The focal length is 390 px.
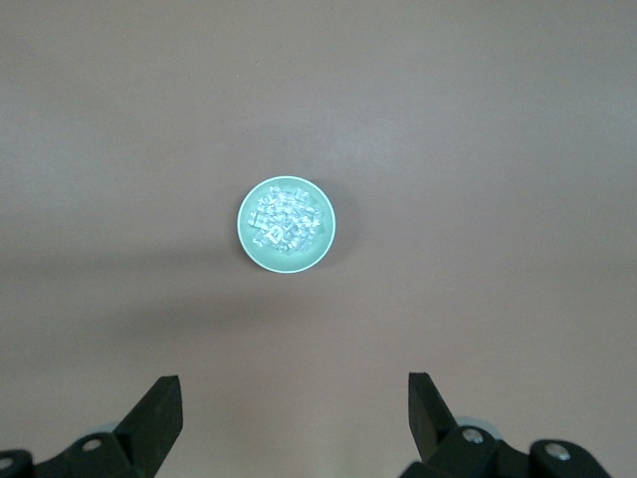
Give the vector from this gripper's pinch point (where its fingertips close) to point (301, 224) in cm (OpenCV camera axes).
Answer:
(-1.8, -8.3, 39.3)

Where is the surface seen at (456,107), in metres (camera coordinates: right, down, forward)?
(0.202, -0.199, 0.572)

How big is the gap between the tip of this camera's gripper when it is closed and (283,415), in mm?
518

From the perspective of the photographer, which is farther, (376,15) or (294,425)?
(294,425)

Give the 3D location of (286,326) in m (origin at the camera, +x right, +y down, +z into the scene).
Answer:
(-0.054, 0.134, 0.604)

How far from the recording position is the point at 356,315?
1.998ft

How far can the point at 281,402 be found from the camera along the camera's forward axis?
62.3 cm

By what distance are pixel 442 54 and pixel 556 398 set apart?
1.961 feet

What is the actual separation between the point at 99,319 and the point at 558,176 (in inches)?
29.30

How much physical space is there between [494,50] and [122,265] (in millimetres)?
638

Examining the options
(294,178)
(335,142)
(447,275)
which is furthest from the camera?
(447,275)

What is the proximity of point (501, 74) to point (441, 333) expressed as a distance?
0.41 meters

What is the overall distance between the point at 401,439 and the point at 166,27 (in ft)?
2.41

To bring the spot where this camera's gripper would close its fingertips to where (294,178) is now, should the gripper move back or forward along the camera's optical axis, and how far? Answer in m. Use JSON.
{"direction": "forward", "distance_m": 0.363}

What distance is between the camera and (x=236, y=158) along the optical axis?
563mm

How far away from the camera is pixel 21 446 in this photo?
0.60 meters

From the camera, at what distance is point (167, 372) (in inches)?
23.75

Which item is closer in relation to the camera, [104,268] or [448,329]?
[104,268]

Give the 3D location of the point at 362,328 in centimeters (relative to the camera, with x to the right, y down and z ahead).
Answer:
(6.7, 13.9, 61.3)

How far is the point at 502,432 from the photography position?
658mm

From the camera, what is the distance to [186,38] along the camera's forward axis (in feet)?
1.75

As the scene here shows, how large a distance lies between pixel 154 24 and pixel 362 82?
30.1 cm

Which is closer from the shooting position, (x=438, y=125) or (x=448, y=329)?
(x=438, y=125)

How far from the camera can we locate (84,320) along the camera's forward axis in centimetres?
58.2

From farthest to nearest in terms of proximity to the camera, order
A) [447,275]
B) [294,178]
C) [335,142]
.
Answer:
[447,275], [335,142], [294,178]

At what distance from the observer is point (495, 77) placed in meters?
0.57

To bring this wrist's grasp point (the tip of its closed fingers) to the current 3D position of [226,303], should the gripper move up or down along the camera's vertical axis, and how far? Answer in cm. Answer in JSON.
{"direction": "down", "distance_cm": 3.7}
